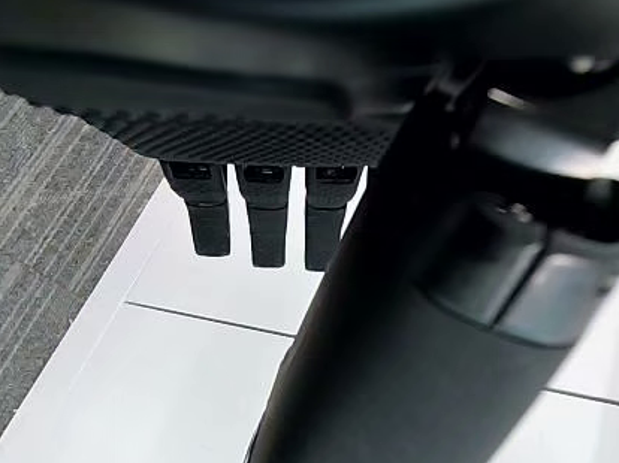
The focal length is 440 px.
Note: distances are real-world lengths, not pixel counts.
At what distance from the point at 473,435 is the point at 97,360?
643 mm

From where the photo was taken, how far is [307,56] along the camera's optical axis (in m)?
0.048

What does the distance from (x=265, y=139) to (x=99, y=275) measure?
0.735 meters

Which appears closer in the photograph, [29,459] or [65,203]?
[29,459]

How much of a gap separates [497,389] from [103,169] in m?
0.793

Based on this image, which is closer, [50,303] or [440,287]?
[440,287]

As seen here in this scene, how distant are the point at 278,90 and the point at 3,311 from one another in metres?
0.725

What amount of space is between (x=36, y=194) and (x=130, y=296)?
0.671 feet

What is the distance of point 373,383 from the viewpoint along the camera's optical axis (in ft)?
0.151

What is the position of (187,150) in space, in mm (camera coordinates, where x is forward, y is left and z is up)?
(89, 23, 15)

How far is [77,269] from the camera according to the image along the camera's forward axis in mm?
702

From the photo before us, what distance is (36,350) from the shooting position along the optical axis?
25.51 inches

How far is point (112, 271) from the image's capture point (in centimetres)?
71.8

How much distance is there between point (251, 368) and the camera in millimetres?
436

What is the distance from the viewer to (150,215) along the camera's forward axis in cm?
76.2

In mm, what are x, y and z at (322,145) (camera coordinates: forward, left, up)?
(84, -2, 15)

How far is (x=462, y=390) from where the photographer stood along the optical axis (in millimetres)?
45

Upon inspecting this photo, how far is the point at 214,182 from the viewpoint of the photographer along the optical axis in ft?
0.419

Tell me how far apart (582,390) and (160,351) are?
0.440 meters

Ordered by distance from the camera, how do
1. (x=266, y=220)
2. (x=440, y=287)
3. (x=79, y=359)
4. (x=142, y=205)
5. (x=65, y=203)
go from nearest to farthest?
(x=440, y=287), (x=266, y=220), (x=79, y=359), (x=65, y=203), (x=142, y=205)

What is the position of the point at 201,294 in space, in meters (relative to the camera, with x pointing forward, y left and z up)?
(0.555, 0.136, -0.080)

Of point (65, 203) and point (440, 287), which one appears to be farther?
point (65, 203)

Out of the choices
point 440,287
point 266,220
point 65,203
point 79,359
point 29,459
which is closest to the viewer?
point 440,287
